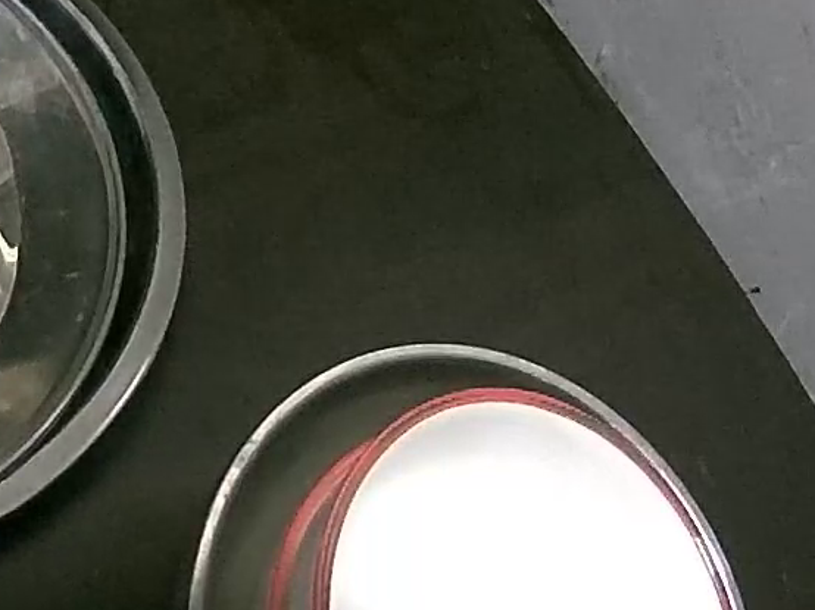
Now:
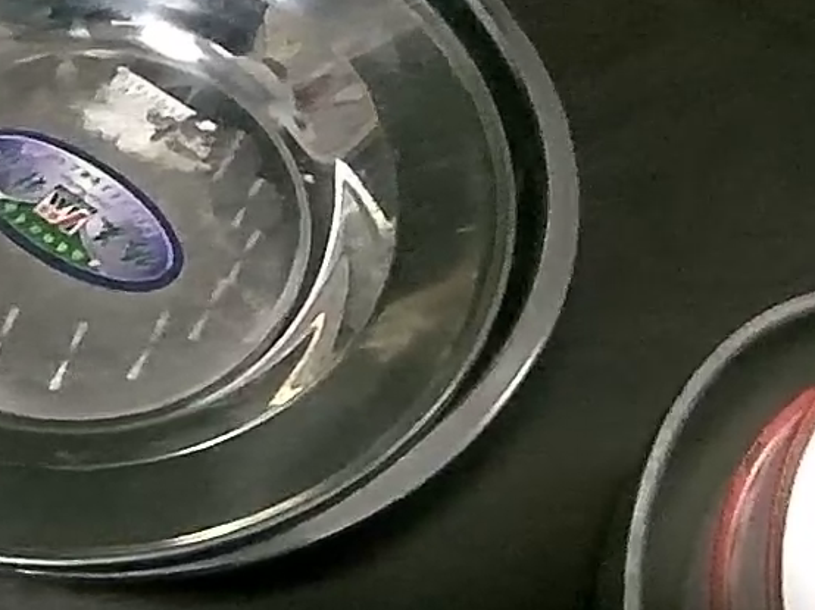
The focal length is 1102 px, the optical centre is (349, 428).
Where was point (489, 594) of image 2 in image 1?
[84, 609]
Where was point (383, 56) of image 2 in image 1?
[23, 106]
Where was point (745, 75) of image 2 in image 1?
[360, 140]
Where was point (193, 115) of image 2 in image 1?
out of view
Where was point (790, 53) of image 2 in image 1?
[407, 121]
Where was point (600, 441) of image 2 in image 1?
[191, 473]
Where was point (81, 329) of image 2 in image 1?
out of view
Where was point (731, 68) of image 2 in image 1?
[348, 132]
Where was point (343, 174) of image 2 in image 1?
out of view
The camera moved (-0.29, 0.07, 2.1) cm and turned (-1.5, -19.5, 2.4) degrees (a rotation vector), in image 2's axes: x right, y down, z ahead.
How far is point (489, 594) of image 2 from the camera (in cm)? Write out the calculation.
In image 1: (84, 609)
Lens distortion: too large to triangulate
Depth by eye ≈ 20.1 cm
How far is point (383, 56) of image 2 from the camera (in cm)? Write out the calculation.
In image 1: (23, 106)
Lens distortion: too large to triangulate
Depth by eye ≈ 21.9 cm
